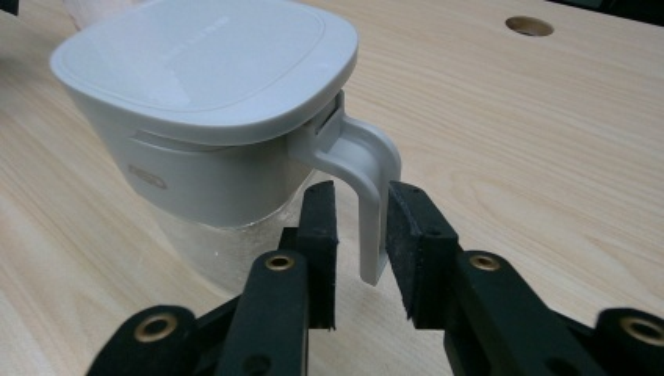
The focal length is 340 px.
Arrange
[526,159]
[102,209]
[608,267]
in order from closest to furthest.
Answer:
[608,267], [102,209], [526,159]

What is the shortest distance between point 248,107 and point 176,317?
0.049 metres

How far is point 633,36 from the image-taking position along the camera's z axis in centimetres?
35.3

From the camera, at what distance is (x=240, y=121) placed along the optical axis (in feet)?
0.258

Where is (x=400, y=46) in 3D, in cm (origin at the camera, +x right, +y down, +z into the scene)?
(6.8, -14.0, 33.6)

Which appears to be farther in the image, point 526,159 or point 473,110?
point 473,110

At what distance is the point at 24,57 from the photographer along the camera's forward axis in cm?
32.1

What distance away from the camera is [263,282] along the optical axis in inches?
2.57

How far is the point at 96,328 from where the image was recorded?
161 millimetres

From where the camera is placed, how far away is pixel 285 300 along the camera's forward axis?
0.061m

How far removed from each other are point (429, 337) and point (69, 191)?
0.230 meters

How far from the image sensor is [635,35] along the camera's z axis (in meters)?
0.355

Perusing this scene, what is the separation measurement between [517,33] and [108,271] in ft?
1.367

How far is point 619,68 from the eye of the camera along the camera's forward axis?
1.024 feet

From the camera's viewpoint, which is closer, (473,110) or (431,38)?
(473,110)

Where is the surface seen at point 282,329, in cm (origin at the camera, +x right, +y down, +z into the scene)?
(-0.8, 2.3, 5.5)

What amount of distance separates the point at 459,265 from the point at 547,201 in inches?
6.96
